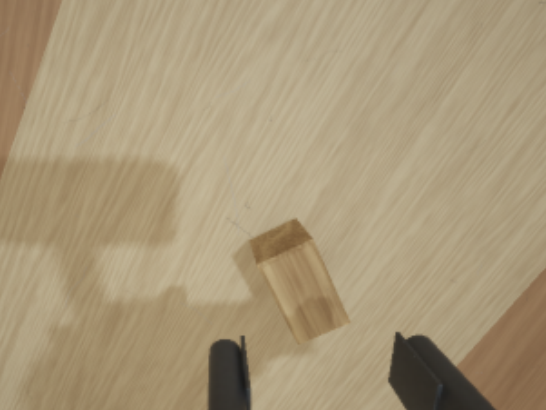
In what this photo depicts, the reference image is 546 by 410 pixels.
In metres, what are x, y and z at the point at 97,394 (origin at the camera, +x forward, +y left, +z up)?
(0.160, 0.090, -0.096)

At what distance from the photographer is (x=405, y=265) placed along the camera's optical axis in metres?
0.170

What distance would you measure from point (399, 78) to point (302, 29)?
42 millimetres

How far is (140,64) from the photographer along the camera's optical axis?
129mm

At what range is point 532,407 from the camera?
0.205 metres

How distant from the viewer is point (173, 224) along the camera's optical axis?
14.6cm

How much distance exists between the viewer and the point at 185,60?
0.434ft

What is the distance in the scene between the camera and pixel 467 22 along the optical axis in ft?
0.486

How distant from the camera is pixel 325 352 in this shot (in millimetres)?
176

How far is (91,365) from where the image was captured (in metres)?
0.156

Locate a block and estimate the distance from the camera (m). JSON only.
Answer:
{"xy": [298, 282], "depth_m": 0.131}

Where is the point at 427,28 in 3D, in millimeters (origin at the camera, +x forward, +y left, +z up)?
(146, -53, 63)

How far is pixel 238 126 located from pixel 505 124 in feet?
0.344
